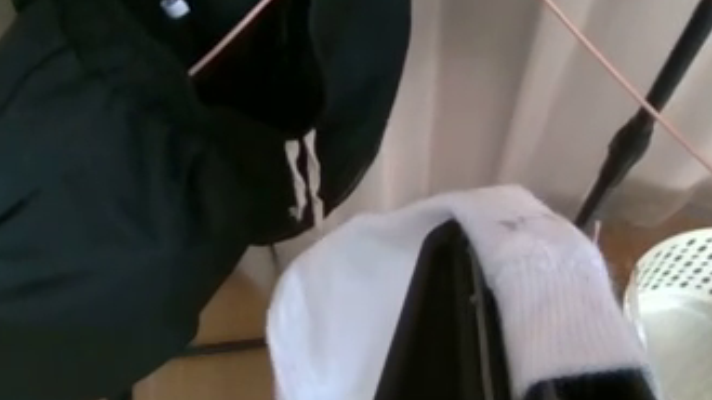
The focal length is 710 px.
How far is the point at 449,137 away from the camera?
3.887ft

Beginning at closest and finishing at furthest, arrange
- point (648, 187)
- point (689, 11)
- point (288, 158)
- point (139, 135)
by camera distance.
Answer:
point (139, 135) → point (288, 158) → point (689, 11) → point (648, 187)

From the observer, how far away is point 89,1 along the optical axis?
1.424ft

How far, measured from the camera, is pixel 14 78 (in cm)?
44.6

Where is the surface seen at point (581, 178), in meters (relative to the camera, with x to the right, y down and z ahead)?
(0.425, -0.042, 1.314)

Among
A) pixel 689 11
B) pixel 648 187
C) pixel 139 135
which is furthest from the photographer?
pixel 648 187

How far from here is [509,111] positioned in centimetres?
104.4

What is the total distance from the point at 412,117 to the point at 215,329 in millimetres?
657

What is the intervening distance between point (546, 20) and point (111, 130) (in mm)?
582

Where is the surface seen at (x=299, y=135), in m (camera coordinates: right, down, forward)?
(-0.044, -0.051, 0.585)

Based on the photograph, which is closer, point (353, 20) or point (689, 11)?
point (353, 20)

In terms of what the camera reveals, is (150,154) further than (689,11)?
No

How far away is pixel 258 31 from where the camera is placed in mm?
559

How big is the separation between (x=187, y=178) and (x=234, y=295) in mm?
1007

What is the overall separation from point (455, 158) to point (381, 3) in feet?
2.013

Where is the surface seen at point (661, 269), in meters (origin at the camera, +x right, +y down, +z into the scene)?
(0.587, 0.132, 1.305)

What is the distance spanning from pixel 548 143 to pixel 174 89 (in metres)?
0.910

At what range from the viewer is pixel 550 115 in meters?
1.192

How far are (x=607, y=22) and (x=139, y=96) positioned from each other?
0.731 metres

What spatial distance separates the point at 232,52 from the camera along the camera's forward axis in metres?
0.551

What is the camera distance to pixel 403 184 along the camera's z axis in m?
1.230

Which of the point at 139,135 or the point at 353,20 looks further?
the point at 353,20

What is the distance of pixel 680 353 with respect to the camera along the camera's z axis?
1.392 meters
